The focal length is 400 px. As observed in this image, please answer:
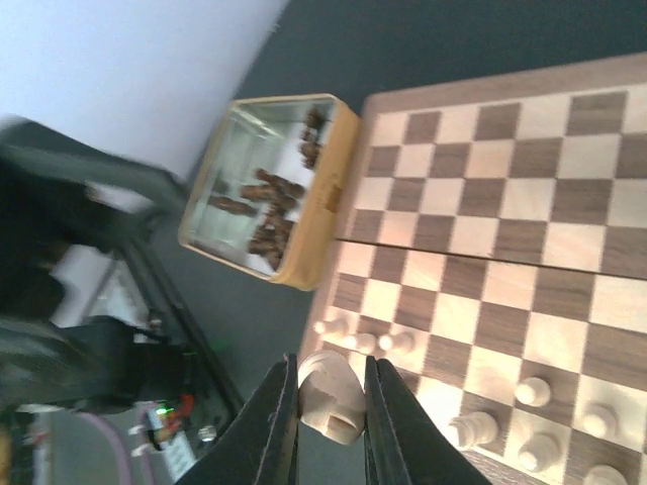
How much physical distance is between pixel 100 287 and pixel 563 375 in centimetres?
69.7

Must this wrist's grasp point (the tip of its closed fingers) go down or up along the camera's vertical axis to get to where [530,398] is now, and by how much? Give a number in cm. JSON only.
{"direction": "down", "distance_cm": 5.2}

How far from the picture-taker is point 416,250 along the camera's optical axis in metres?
0.306

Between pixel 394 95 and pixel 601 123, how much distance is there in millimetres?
168

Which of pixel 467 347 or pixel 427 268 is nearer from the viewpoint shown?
pixel 467 347

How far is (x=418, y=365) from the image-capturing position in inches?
11.00

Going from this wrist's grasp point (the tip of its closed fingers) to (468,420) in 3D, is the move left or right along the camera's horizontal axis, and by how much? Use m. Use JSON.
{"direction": "right", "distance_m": 0.079}

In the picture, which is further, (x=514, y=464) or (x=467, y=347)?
(x=467, y=347)

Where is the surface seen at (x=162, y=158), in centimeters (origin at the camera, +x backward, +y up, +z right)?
(-64.4, 14.0, -25.7)

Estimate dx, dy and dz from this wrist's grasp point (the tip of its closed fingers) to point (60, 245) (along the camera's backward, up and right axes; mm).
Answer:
(-87, 33, -123)

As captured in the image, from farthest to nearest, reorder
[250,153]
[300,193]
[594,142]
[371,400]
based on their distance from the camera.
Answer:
[250,153], [300,193], [594,142], [371,400]

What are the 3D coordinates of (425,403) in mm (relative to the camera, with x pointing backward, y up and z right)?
(-270, -110, 72)

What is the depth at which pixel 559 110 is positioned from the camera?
0.265 m

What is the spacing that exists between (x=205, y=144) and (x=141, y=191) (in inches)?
22.08

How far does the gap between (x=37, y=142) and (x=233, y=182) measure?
36.6 cm

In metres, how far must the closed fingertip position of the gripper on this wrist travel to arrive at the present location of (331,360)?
0.010

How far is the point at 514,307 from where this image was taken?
0.820ft

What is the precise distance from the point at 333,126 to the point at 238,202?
0.579ft

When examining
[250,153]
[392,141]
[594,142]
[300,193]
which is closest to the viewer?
[594,142]

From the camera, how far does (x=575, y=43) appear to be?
293mm

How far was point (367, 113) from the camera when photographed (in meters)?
0.375

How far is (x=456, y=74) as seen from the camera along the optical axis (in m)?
0.352

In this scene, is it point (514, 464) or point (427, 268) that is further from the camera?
point (427, 268)

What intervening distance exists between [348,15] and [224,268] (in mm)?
339

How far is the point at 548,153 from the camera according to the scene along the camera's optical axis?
0.262 m

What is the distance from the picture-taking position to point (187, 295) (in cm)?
52.2

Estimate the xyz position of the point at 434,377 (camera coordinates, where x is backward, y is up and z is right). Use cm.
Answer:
(-27.0, -9.2, 7.9)
